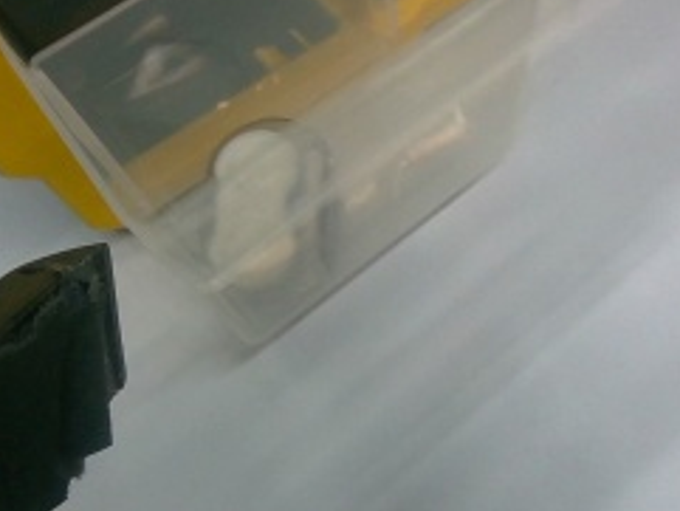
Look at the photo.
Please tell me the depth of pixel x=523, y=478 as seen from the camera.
0.184 metres
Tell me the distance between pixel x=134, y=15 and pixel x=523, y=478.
0.172 metres
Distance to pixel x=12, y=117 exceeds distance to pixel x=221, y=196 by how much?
0.051 metres
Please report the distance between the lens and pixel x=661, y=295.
0.202 metres
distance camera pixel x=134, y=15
0.162 metres
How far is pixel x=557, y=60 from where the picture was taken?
0.256 metres
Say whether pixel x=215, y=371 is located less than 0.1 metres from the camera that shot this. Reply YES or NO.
NO
